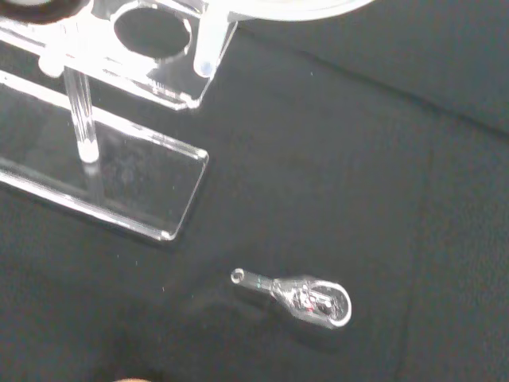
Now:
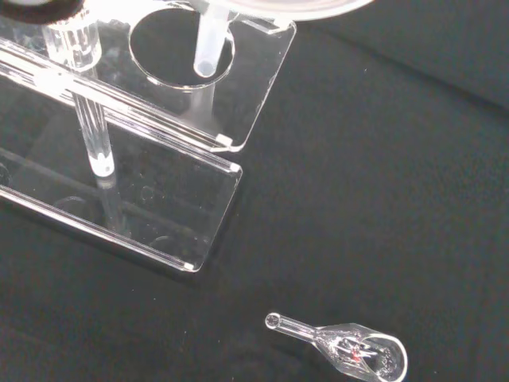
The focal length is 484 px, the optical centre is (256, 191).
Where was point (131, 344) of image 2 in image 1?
[117, 299]
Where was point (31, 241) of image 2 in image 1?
[28, 217]
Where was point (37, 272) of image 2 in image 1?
[34, 242]
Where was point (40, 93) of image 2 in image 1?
[32, 96]
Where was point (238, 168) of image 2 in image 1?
[205, 154]
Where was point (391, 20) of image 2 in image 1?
[333, 33]
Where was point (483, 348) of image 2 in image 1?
[417, 297]
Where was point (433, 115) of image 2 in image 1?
[371, 110]
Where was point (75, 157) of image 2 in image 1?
[63, 148]
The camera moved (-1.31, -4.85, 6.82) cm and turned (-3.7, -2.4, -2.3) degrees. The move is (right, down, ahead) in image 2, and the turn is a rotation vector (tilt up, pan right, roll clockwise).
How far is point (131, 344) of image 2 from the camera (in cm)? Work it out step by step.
Same point in image 1: (117, 299)
Lens distortion: small
Corrected for the turn = (117, 299) rotated by (3.7, 2.4, 2.3) degrees = (137, 261)
Shift in y = 261 - 344 = -83 px
Pixels from centre = 261 - 191 = 70 px
Depth = (focal length * move down - pixels from centre * move ahead) / shift = (484 * (-4.85) - 70 * 6.82) / (-83) = (-2347.4 - 477.4) / (-83) = -2824.8 / (-83) = 34.0 cm
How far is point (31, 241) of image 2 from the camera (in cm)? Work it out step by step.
Same point in image 1: (28, 217)
Lens distortion: small
Corrected for the turn = (28, 217) rotated by (3.7, 2.4, 2.3) degrees = (52, 177)
Shift in y = 177 - 241 = -64 px
Pixels from centre = 177 - 191 = -14 px
Depth = (focal length * move down - pixels from centre * move ahead) / shift = (484 * (-4.85) - (-14) * 6.82) / (-64) = (-2347.4 - (-95.48)) / (-64) = -2251.92 / (-64) = 35.2 cm
